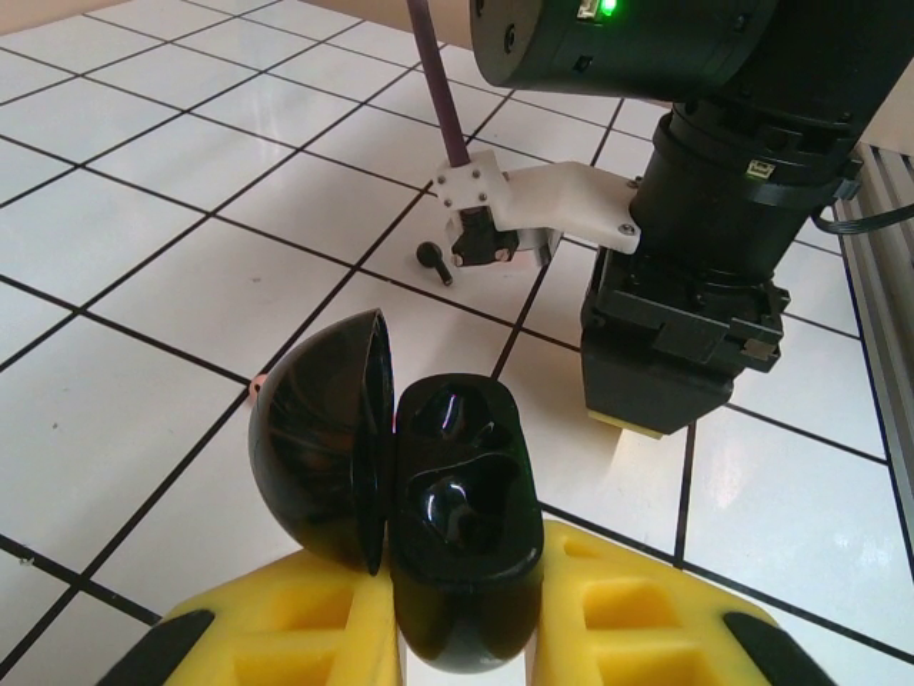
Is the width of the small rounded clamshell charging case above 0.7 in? Yes.
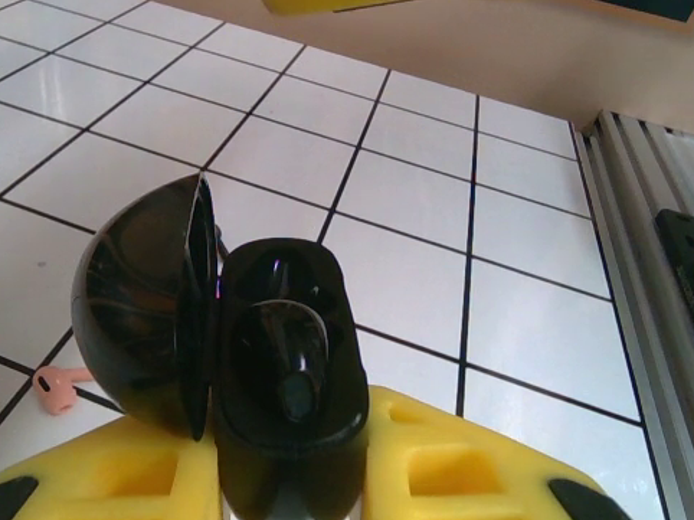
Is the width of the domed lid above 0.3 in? Yes.
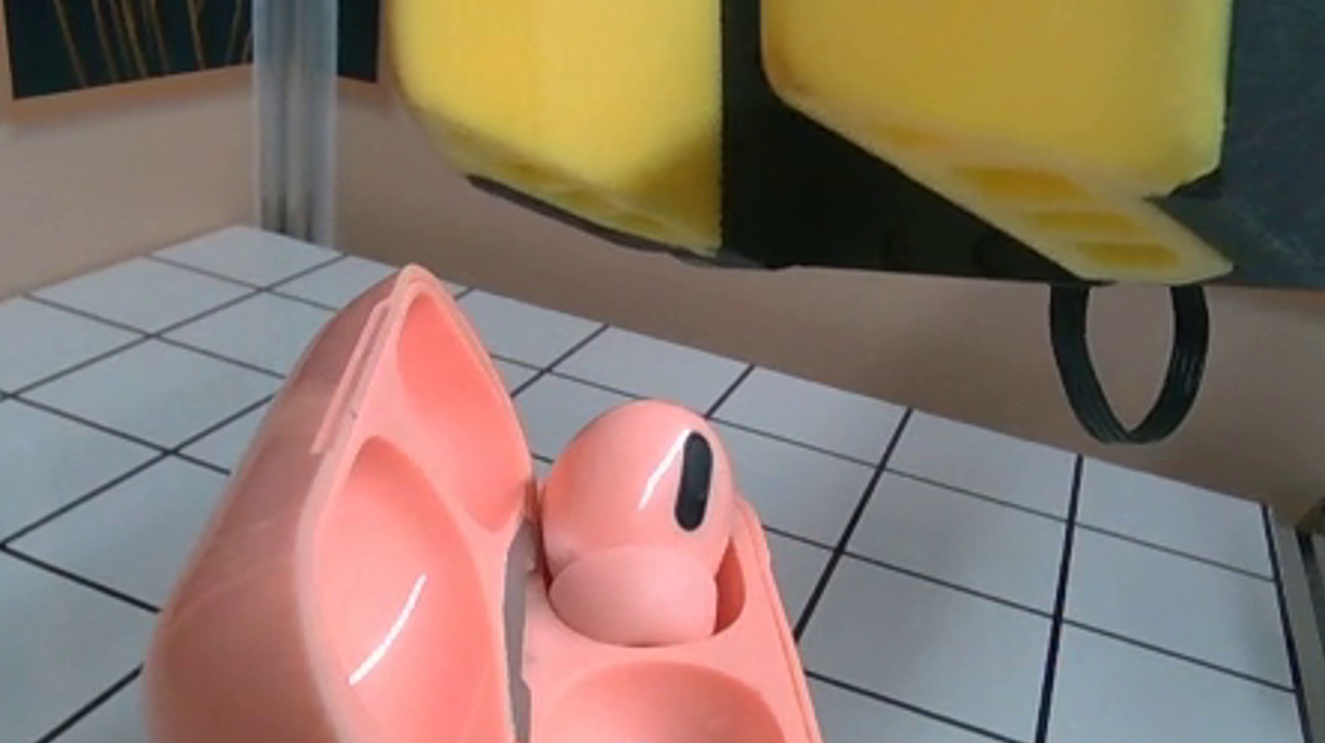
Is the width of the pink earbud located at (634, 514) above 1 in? No.
